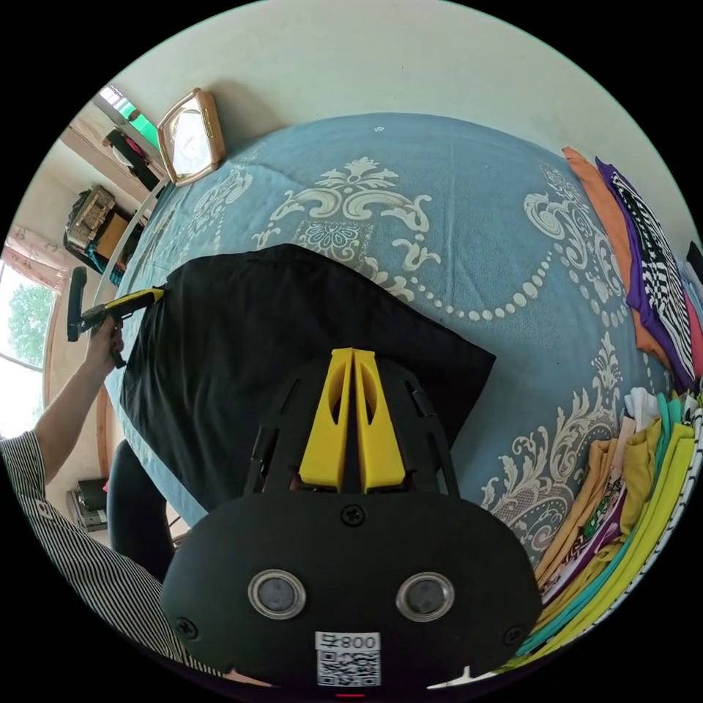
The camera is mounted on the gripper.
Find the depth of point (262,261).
28.3cm
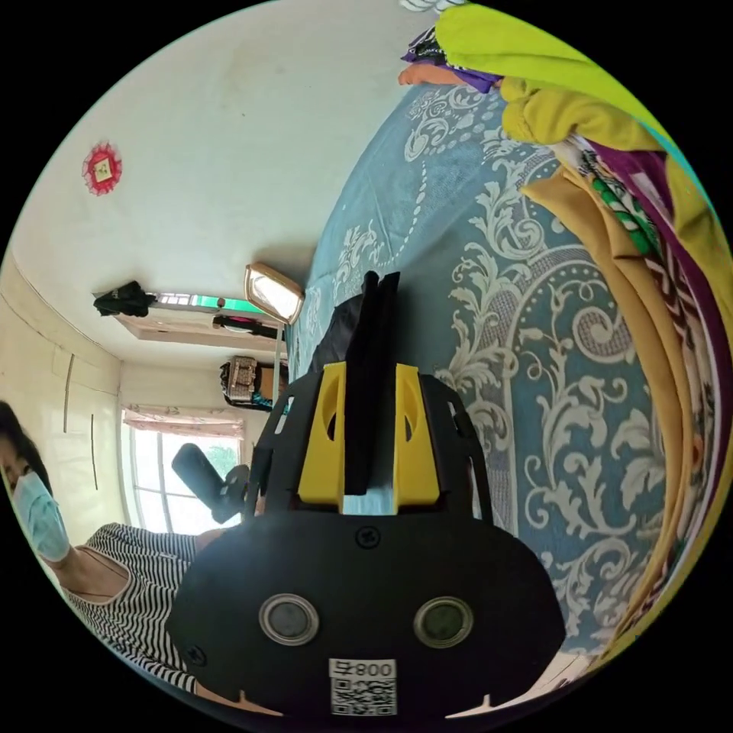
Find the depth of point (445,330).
23.0cm
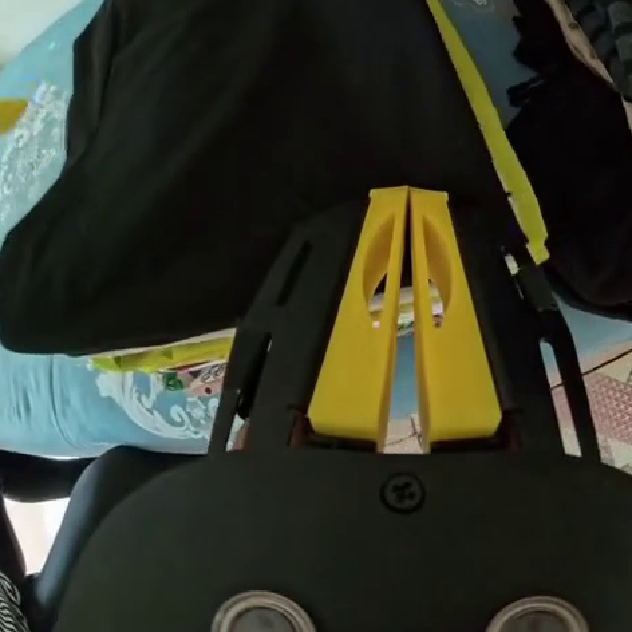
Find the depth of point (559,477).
4.9cm
